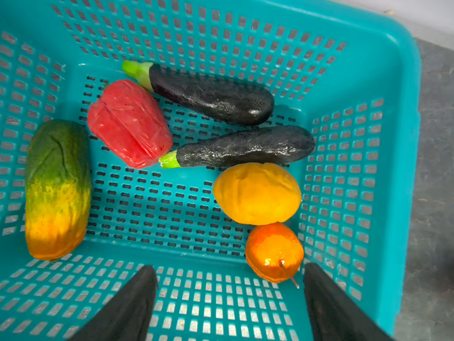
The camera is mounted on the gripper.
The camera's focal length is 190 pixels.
### Excluding the object nearer the right edge of the view, which one remains, the glossy orange toy fruit at [272, 245] or the red pepper at [127, 121]?
(a) the red pepper (b) the glossy orange toy fruit
a

### To slide the glossy orange toy fruit at [272, 245] until it touches the red pepper at [127, 121], which way, right or left, must the glossy orange toy fruit at [272, 245] be pushed as seen in the image?
(a) left (b) right
a

### If this photo were turned upside down, which would then appear higher in it: the red pepper at [127, 121] or the glossy orange toy fruit at [272, 245]?
(a) the glossy orange toy fruit (b) the red pepper
a

### Picture a shutter sliding down over the image from the top. Which gets covered first: the red pepper at [127, 121] or the glossy orange toy fruit at [272, 245]?
(a) the glossy orange toy fruit (b) the red pepper
b

